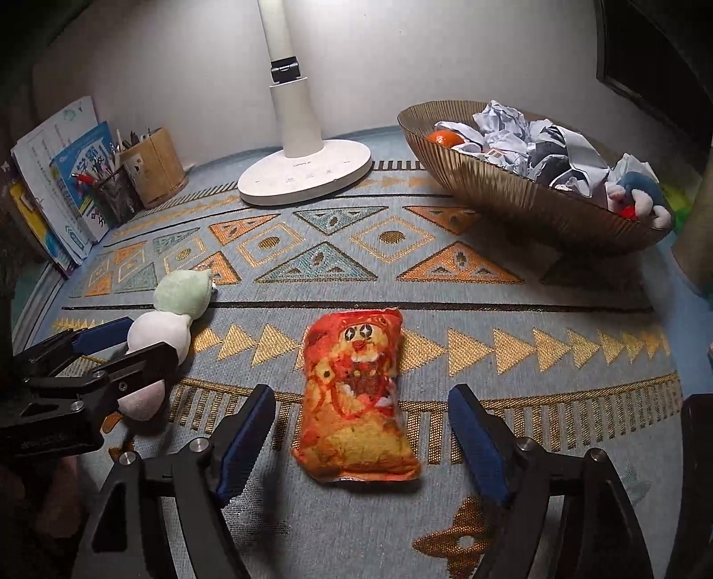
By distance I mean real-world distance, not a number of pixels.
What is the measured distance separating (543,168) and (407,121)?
0.144 m

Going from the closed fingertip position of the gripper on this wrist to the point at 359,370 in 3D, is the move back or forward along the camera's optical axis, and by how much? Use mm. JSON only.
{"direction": "back", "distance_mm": 18}

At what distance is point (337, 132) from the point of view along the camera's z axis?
0.328 m

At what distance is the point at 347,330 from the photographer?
0.408ft

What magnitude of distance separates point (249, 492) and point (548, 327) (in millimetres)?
187

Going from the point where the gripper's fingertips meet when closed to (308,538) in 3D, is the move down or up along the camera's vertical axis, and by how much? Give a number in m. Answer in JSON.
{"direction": "down", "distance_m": 0.061}

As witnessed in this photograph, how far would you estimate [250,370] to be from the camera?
0.473ft

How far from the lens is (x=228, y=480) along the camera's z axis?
0.062 metres

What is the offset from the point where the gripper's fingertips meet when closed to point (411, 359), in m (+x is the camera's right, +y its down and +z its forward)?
(0.026, -0.014, 0.009)

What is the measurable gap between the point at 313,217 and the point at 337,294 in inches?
3.78

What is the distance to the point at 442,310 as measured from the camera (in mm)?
154

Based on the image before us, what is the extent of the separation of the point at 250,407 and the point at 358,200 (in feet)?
0.674

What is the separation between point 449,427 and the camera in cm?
11.4

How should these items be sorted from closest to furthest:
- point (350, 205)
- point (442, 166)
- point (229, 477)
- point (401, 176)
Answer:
point (229, 477) → point (442, 166) → point (350, 205) → point (401, 176)

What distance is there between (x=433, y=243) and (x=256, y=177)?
21.7 centimetres

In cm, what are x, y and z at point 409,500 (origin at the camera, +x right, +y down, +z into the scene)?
(2.1, 8.0, 9.7)

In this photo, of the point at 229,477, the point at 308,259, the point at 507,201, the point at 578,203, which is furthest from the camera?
the point at 308,259

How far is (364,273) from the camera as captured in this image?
0.178 m

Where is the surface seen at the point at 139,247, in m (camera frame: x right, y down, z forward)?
(-0.287, -0.089, 0.263)

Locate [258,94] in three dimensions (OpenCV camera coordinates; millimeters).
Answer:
(-146, -317, 277)

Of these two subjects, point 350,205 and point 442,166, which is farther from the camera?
point 350,205

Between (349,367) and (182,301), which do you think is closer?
(349,367)

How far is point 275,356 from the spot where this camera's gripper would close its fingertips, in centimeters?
5.4

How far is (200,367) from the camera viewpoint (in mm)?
148

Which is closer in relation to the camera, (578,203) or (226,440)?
(226,440)

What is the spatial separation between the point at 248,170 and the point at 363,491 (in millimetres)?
349

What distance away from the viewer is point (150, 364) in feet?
0.358
